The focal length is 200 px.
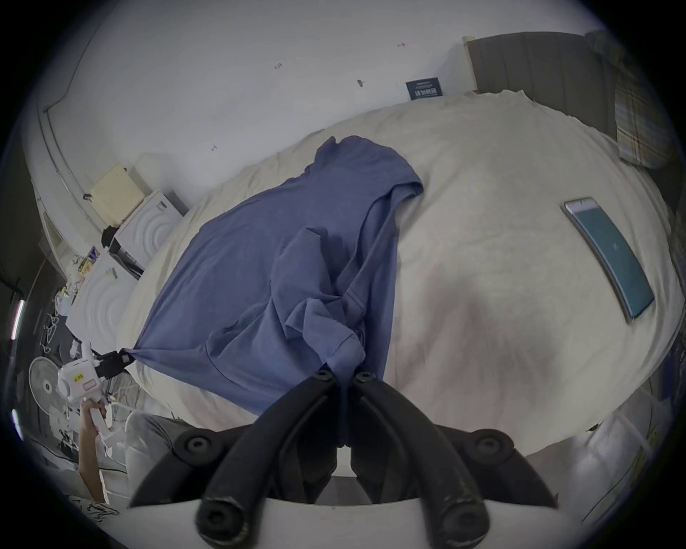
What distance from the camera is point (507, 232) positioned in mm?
161

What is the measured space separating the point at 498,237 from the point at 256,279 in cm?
30.1

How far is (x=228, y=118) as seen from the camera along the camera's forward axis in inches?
33.20

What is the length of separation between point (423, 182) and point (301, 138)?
40.02 inches

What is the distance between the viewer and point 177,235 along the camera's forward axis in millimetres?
775

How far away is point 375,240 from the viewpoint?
0.202 m

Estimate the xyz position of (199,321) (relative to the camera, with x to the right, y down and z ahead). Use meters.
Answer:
(-0.234, 0.076, 0.272)

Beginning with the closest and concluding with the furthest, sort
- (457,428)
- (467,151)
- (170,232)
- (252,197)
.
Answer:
1. (457,428)
2. (467,151)
3. (252,197)
4. (170,232)

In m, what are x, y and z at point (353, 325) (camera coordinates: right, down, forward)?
(0.009, 0.041, 0.163)

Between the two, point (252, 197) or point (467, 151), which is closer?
point (467, 151)

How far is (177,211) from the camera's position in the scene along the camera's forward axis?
1231 millimetres

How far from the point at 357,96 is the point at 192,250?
1.020m

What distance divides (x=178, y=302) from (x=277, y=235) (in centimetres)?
26.9

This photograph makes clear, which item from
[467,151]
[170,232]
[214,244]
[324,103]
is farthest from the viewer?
[170,232]

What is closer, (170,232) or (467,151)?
(467,151)

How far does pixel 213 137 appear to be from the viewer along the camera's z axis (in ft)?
3.044

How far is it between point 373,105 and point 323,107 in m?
0.264

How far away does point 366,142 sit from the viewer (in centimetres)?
39.9

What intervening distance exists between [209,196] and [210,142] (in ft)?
1.308

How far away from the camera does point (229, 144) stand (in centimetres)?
97.8

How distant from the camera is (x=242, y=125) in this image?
890 millimetres

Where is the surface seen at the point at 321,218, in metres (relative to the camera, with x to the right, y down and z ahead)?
(-0.031, -0.080, 0.281)

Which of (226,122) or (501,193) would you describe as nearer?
(501,193)
